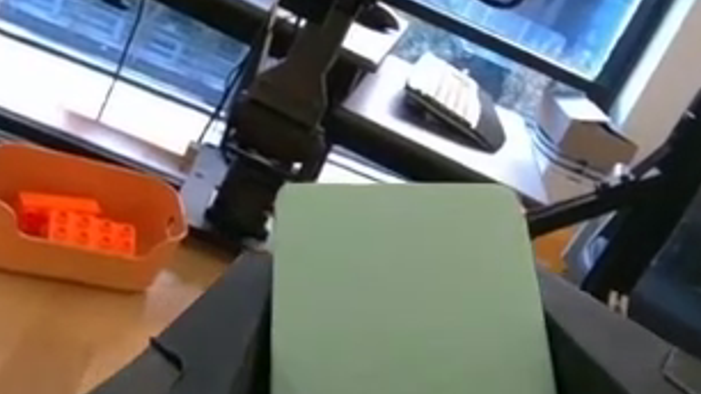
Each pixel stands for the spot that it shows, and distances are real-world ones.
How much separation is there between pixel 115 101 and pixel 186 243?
7.936ft

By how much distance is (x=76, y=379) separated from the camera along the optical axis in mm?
474

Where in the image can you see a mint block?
(408, 324)

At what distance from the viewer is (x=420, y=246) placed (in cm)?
8.7

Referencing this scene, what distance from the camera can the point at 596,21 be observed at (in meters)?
3.572

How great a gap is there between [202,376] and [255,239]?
2.109 feet

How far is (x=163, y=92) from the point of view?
322.1cm

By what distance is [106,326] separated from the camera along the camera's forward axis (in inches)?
21.01

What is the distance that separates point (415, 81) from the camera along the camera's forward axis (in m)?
1.290

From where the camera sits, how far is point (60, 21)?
10.647 feet

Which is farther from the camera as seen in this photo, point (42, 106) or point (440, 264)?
point (42, 106)

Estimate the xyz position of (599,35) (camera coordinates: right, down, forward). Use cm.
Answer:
(120.1, -78.5, 359.4)

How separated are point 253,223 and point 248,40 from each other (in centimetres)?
47.2

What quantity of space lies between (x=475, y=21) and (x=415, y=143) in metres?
2.608

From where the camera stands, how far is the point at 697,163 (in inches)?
27.22

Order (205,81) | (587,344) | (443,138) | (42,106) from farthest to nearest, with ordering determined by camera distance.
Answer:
1. (205,81)
2. (443,138)
3. (42,106)
4. (587,344)

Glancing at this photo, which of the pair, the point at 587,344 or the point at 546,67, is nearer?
the point at 587,344

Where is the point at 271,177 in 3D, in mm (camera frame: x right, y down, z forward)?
(-73, -18, 681)
